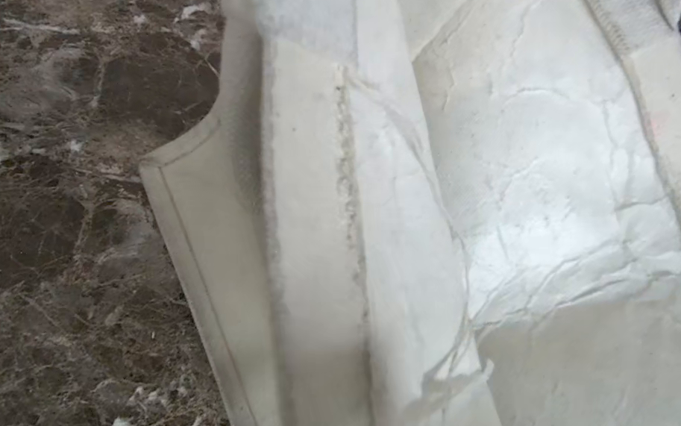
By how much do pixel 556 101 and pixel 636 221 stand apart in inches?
2.10

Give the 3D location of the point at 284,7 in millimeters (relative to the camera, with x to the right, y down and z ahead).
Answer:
(-11, -38, 98)

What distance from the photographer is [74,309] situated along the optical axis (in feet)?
0.987

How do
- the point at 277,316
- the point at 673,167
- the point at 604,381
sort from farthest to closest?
the point at 673,167 → the point at 604,381 → the point at 277,316

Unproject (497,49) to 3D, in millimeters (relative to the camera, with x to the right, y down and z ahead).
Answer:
(62, -60, 188)

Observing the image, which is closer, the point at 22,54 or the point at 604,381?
the point at 604,381

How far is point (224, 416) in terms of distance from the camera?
11.69 inches

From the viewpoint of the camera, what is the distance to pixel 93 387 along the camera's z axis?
0.290 metres

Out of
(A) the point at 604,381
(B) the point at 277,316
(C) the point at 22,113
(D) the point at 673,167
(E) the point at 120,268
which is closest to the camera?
(B) the point at 277,316

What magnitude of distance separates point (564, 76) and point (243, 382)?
0.233m

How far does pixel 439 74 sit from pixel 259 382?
20.2 cm

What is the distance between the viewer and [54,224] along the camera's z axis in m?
0.315

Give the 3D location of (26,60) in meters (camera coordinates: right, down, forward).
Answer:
(-0.210, -0.097, 0.347)

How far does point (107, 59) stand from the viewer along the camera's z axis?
1.179ft

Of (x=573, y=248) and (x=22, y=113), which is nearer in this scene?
(x=573, y=248)

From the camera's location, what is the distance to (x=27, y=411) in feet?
0.919

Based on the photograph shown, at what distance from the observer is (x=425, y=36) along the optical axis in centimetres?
18.5

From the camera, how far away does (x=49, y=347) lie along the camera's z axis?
0.959 ft

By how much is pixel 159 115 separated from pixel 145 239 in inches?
3.30

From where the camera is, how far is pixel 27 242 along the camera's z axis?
30.8 centimetres

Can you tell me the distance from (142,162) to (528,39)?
0.835ft

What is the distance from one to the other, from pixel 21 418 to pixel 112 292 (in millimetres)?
71

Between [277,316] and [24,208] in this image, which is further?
[24,208]
